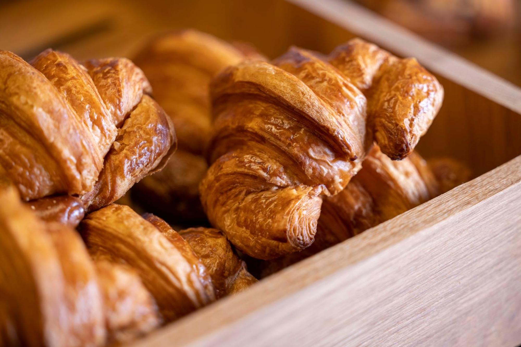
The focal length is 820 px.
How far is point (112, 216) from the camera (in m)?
0.393
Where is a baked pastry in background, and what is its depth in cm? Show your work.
Location: (306, 137)
Endpoints: (206, 212), (414, 60)
Span in pixels = sqrt((414 - 206)^2 + (212 - 60)^2) = 258 px
Real span ≈ 13.5 cm
Distance = focal length * real span / span in pixels = 820 * 13.5 / 258 = 42.9 cm
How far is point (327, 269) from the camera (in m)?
0.362
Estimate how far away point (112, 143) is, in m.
0.412
